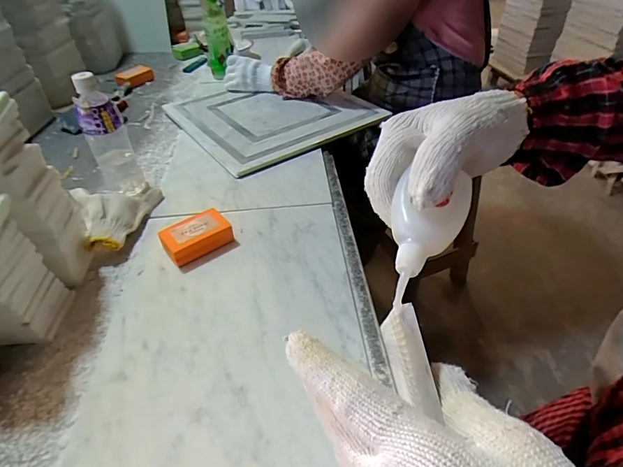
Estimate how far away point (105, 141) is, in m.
0.63
